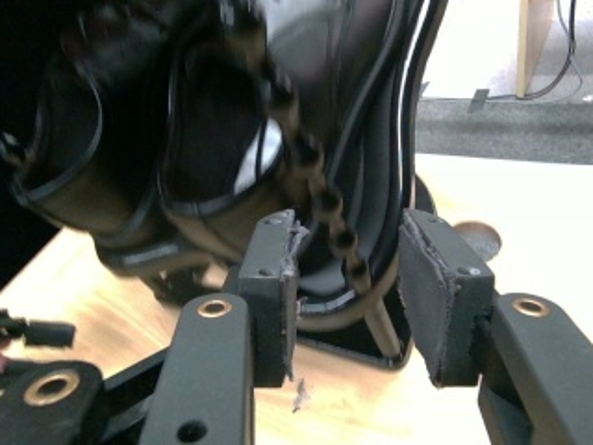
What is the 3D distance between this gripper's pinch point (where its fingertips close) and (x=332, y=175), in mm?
122

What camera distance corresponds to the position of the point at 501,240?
33.4 centimetres

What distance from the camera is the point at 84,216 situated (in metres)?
0.279

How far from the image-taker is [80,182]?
10.38 inches

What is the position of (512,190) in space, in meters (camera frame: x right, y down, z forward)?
(0.200, -0.030, 0.362)

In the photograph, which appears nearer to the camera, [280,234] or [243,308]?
[243,308]

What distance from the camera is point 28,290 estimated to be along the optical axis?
539mm

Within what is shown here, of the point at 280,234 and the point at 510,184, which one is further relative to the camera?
the point at 510,184

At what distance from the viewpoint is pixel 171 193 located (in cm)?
20.1

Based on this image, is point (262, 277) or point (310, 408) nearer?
point (262, 277)

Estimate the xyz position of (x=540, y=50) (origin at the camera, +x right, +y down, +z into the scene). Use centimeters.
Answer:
(94.0, -66.2, 149.8)

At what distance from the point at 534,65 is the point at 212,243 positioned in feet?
5.558

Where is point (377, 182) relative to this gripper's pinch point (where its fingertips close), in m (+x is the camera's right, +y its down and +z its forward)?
(0.035, -0.031, 0.130)

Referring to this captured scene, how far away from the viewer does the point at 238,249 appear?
209 millimetres

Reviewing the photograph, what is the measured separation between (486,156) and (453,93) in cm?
40.3

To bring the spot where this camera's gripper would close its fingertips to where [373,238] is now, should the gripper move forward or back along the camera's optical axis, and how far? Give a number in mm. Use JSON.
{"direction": "forward", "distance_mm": 121}

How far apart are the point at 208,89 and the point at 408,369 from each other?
235 millimetres

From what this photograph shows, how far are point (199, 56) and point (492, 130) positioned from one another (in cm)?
136.3

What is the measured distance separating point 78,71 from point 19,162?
8.8 centimetres

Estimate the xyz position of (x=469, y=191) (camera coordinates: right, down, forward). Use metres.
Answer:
(0.167, -0.029, 0.379)

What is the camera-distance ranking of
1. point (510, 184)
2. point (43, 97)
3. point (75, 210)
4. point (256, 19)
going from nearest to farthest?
point (256, 19) → point (75, 210) → point (43, 97) → point (510, 184)

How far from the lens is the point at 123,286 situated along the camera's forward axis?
1.559ft

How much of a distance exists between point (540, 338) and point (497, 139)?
56.90 inches

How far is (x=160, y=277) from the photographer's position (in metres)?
0.415

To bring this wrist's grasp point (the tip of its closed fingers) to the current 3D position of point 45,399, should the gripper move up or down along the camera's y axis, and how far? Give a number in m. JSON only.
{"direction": "down", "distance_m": 0.018}

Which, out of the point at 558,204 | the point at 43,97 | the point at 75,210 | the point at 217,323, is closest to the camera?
the point at 217,323

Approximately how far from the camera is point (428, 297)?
0.082 metres
